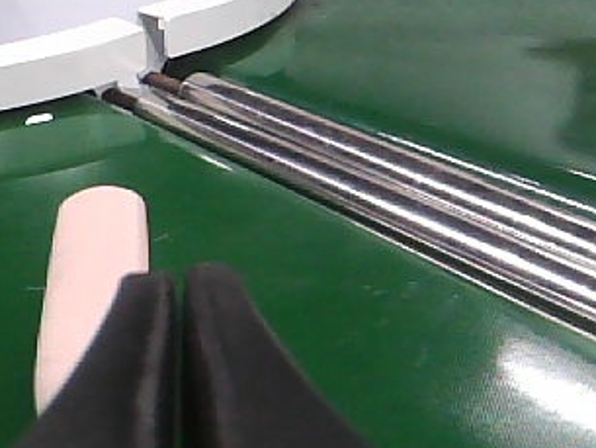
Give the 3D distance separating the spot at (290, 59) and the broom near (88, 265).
approx 41.2 cm
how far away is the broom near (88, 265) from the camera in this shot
36.1 cm.
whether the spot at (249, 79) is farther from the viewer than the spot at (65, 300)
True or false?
true
